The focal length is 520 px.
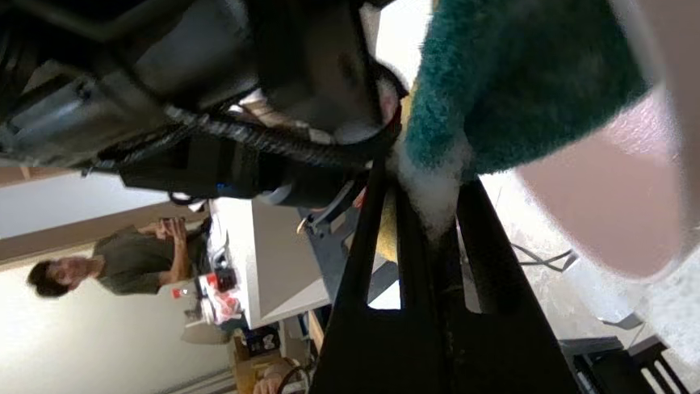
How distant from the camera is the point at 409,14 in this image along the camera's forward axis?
366mm

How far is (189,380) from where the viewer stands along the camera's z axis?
4.340 metres

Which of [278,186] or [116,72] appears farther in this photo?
[278,186]

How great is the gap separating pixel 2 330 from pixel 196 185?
378.7 cm

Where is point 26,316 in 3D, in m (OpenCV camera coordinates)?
(-2.105, 0.771, 3.472)

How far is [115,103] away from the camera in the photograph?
0.596 ft

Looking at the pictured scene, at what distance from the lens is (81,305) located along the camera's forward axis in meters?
3.598

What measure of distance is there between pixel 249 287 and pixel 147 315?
253.2 cm

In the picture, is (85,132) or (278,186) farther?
(278,186)

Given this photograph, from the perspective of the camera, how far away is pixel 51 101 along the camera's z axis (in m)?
0.182

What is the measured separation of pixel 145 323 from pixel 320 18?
13.595ft

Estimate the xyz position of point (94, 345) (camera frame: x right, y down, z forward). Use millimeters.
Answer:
(-1820, 1055, 3796)

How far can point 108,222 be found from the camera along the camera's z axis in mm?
3571

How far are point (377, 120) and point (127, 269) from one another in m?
3.578

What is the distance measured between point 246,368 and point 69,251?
139.3 centimetres

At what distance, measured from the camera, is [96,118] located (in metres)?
0.188

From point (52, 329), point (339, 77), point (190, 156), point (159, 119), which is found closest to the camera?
point (339, 77)

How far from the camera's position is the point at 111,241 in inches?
133.83

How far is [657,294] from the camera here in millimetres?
229

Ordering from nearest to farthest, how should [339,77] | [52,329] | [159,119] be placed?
1. [339,77]
2. [159,119]
3. [52,329]

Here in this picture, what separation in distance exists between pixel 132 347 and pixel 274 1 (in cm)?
428.6

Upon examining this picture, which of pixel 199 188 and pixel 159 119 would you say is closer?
pixel 159 119

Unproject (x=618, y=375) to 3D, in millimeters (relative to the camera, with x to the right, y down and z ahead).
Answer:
(362, 240, 691)
